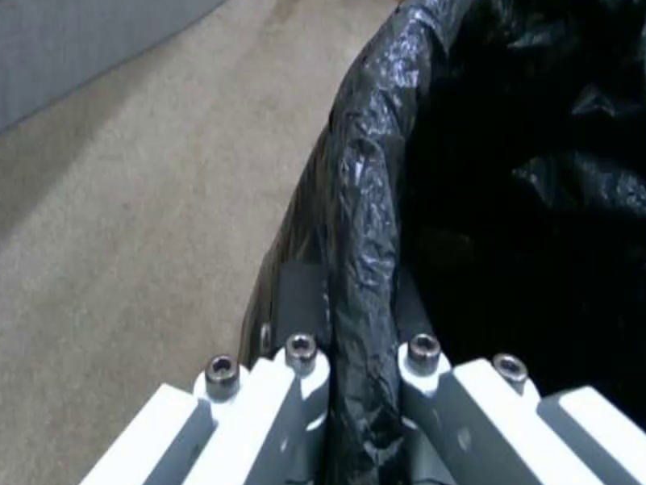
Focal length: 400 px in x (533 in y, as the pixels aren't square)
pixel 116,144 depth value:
55.1 cm
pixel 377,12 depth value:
114.4 cm
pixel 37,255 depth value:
43.1 cm
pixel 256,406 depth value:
7.3 cm
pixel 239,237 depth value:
56.0 cm
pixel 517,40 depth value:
15.9 cm
